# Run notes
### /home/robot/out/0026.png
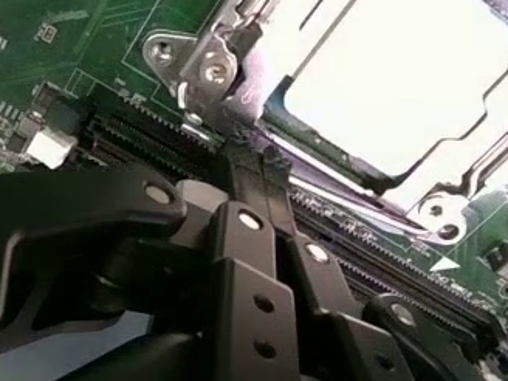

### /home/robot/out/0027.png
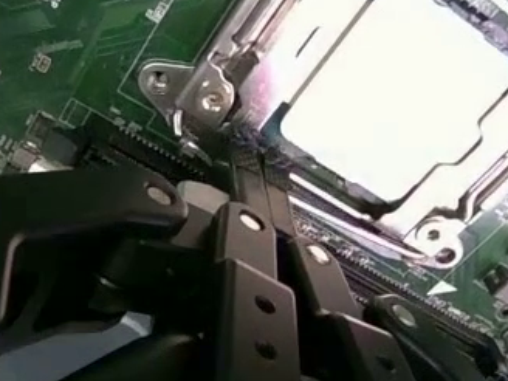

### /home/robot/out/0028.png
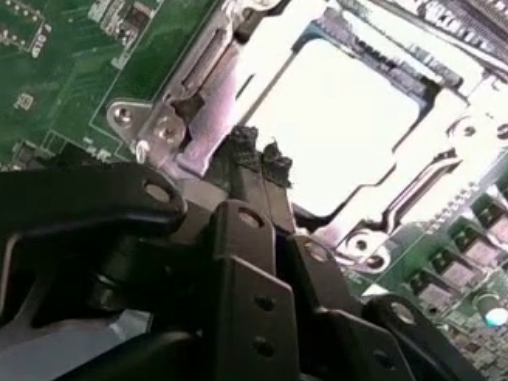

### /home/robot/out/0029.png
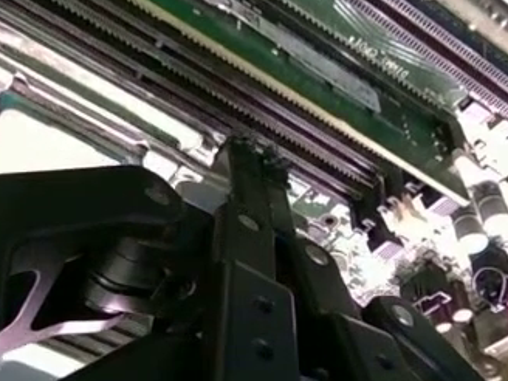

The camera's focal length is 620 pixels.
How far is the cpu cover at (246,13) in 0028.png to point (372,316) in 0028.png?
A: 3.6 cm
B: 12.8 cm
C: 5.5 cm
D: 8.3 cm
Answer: D
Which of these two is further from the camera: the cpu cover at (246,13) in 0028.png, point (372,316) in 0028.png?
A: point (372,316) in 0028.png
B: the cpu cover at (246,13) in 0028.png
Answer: B
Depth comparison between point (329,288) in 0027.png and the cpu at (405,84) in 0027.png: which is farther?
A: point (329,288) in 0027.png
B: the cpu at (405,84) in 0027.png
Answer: B
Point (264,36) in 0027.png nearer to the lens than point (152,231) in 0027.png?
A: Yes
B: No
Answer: B
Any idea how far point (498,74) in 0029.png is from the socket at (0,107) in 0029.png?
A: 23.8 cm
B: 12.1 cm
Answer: B
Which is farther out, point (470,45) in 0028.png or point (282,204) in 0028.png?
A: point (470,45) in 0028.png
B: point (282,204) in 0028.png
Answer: A
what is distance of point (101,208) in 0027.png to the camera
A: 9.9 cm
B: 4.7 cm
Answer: A
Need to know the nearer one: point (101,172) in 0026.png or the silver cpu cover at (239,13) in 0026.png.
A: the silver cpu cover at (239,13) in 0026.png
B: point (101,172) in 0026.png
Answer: B
